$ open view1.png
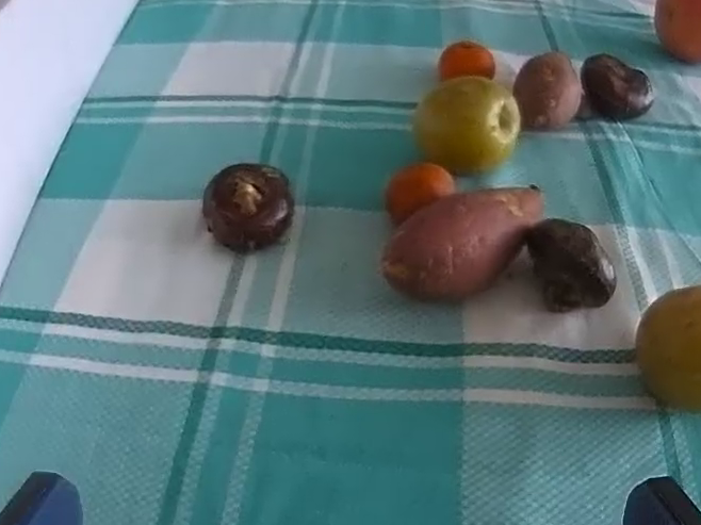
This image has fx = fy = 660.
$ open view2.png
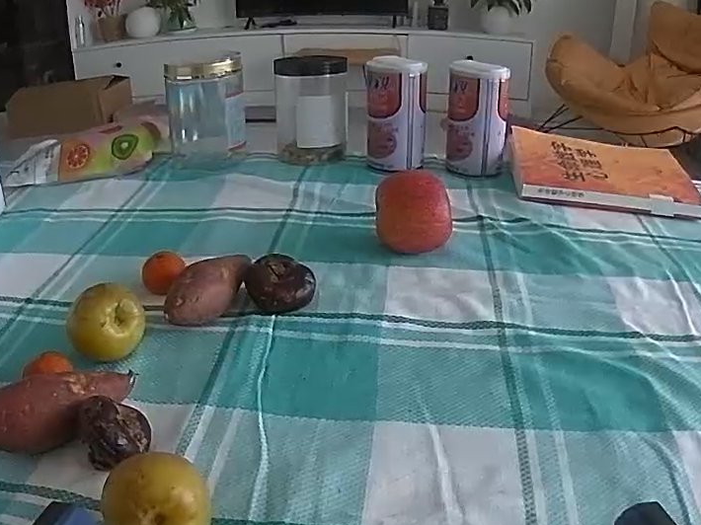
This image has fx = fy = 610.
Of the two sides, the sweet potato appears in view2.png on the left.
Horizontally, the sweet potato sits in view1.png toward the right.
